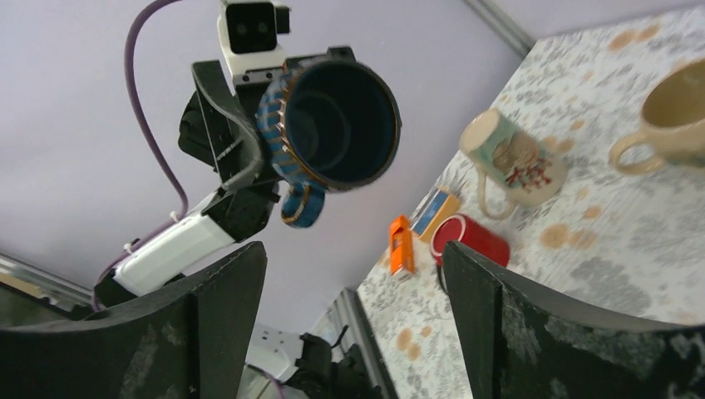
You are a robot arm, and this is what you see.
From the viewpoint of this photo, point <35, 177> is 735 millimetres away.
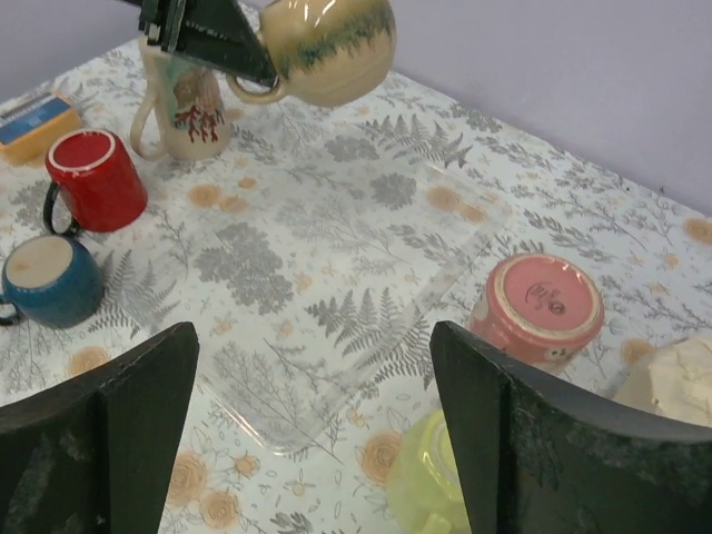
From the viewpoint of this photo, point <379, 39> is 350 millimetres away.
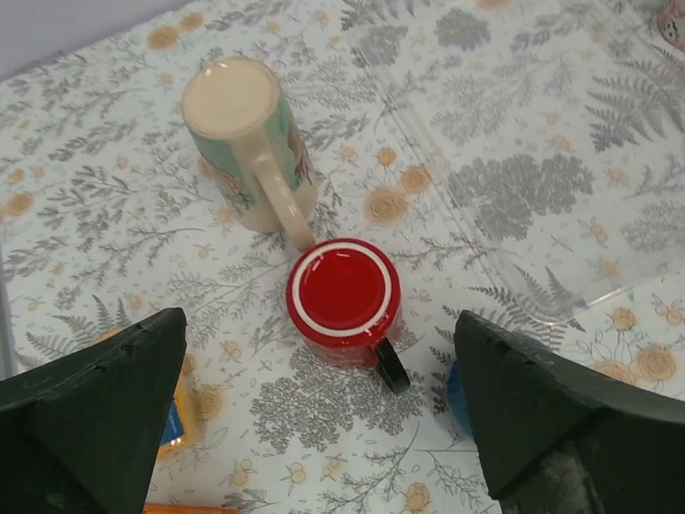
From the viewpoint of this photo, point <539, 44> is 493 millimetres away.
